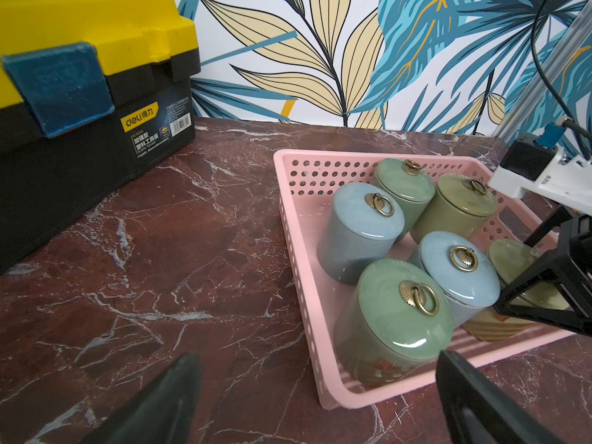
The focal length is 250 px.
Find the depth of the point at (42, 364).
about 0.215m
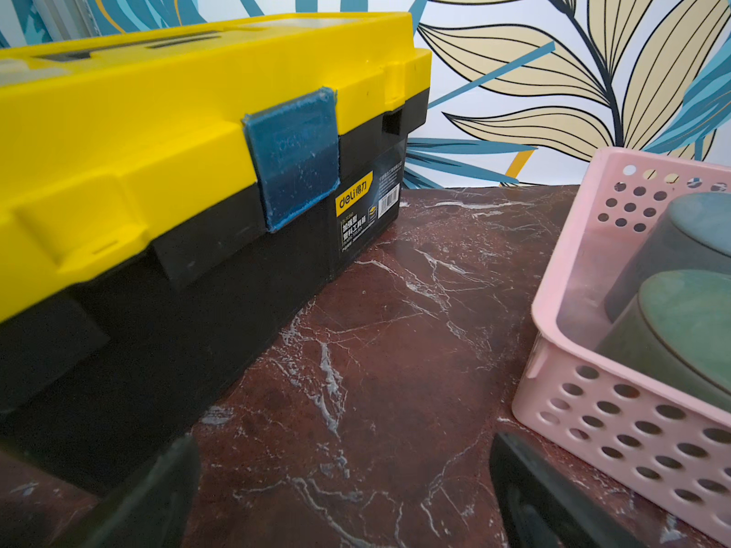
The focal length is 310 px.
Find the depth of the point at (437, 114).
about 0.397m
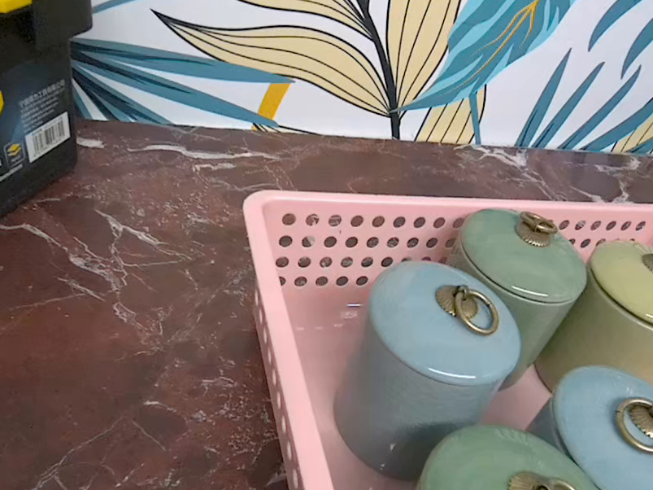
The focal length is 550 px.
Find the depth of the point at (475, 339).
about 0.256m
